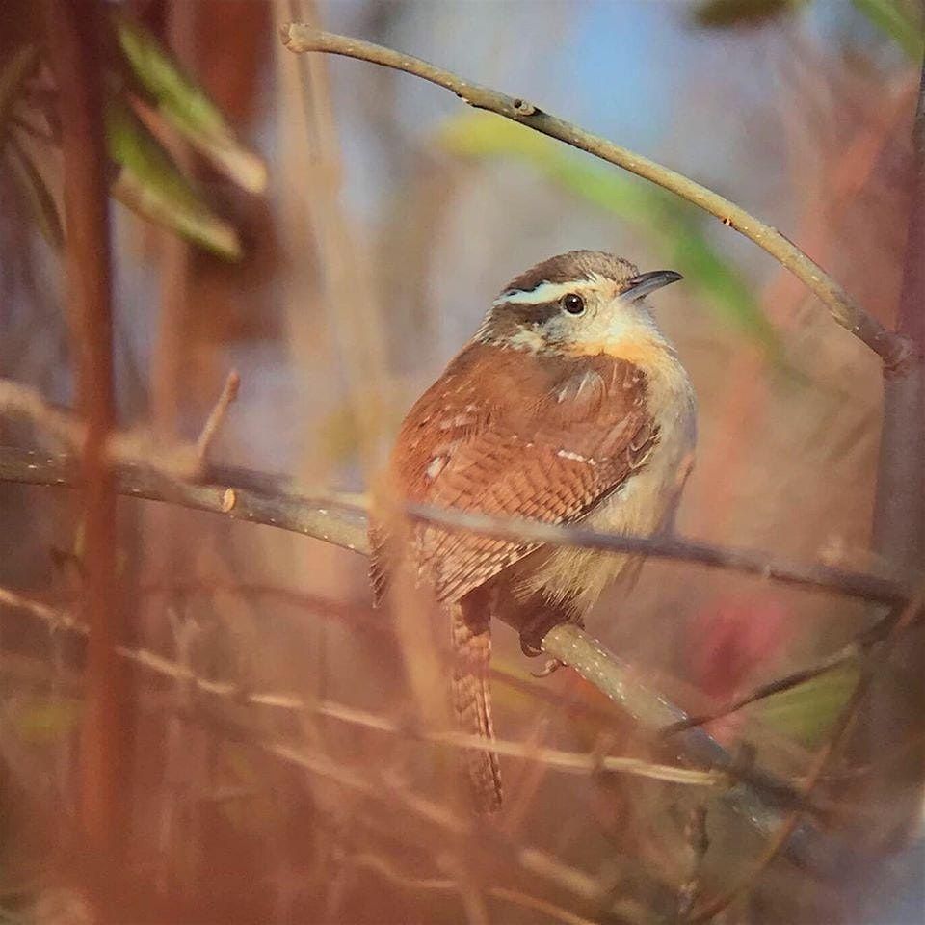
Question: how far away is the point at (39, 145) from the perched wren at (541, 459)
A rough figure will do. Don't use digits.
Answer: One hundred twenty-one millimetres.

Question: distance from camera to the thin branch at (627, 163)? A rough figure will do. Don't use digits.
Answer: Three hundred eight millimetres.

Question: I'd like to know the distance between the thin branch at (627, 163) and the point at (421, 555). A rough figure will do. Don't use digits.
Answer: Ninety-one millimetres.

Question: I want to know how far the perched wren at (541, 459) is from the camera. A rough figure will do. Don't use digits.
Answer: Three hundred seventeen millimetres.

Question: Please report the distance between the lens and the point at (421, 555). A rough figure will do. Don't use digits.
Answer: Three hundred five millimetres.

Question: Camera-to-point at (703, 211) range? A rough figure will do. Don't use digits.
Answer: Three hundred seventeen millimetres.

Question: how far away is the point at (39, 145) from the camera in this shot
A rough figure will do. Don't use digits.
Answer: Three hundred five millimetres.

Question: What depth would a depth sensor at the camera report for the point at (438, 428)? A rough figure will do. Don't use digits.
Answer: Three hundred eleven millimetres.

